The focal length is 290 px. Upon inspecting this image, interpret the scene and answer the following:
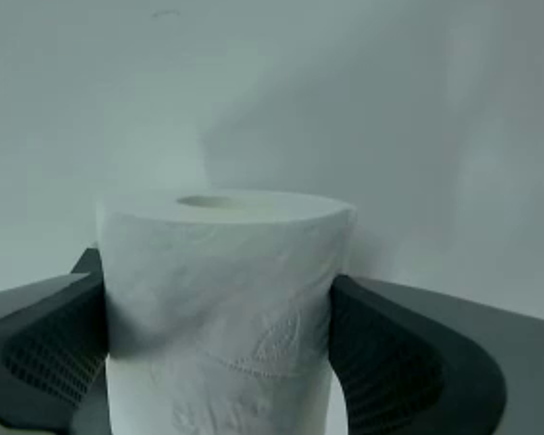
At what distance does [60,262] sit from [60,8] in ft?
0.522

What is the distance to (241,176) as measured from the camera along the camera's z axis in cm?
16.0

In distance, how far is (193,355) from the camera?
76 mm

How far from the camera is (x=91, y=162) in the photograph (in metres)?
0.141

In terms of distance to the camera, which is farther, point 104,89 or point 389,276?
point 389,276

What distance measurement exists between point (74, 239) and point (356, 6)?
0.714 feet

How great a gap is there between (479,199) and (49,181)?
292 millimetres

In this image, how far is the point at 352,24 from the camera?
0.431ft

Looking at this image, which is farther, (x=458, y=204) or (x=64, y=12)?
(x=458, y=204)

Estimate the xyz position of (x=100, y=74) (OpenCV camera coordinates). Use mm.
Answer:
(-88, -70, 120)

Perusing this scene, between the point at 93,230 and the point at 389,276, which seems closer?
the point at 93,230

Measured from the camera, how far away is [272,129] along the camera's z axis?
0.494 feet

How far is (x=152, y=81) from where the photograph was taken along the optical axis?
127 millimetres

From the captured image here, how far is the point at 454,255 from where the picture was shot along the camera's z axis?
22.0 centimetres

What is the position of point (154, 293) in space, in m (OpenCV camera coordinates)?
(-0.028, 0.020, 0.071)

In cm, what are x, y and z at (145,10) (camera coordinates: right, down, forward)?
(-6.2, -10.0, 11.0)

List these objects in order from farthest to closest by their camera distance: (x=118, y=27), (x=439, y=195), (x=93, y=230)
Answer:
(x=439, y=195), (x=93, y=230), (x=118, y=27)

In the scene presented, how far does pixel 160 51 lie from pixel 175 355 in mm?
131

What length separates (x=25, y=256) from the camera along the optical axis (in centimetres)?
16.2

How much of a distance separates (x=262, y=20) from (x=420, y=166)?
131mm

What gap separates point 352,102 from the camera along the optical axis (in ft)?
0.497

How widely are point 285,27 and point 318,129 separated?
58mm

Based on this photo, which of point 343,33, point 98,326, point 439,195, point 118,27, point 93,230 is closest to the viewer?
point 98,326
